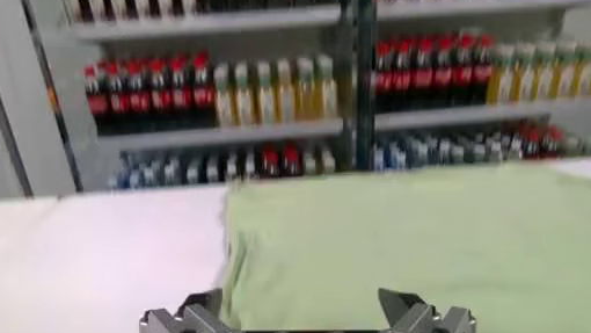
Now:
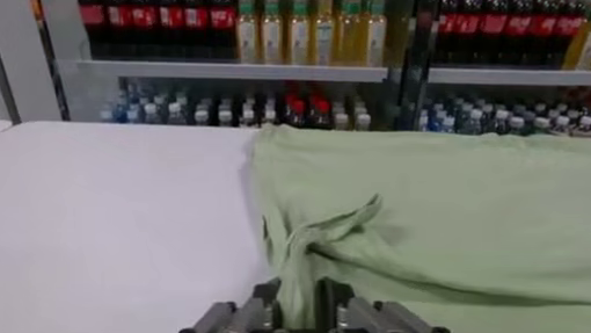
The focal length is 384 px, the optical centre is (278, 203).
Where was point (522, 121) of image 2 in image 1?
[462, 151]
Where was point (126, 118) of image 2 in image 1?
[129, 183]
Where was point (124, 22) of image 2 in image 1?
[124, 107]
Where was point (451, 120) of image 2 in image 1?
[403, 155]
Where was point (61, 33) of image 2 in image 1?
[73, 120]
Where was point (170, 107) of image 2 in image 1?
[166, 169]
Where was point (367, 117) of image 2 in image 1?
[332, 161]
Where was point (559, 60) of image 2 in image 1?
[481, 100]
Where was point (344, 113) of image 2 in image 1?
[313, 159]
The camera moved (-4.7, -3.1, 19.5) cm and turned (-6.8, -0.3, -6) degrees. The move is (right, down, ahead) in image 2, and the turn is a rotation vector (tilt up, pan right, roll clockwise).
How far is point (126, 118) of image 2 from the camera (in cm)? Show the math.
In image 1: (129, 183)
Lens distortion: small
Without the rotation = (129, 183) rotated by (6.8, 0.3, 6) degrees = (134, 121)
Shift in x = 134 - 126 = 8 px, too small to triangulate
Depth by eye ≈ 122.6 cm
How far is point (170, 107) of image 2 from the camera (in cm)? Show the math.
In image 1: (166, 169)
Lens distortion: small
Without the rotation = (166, 169) rotated by (6.8, 0.3, 6) degrees = (173, 111)
Shift in y = 111 - 107 = 4 px, too small to triangulate
Depth by eye ≈ 121.1 cm
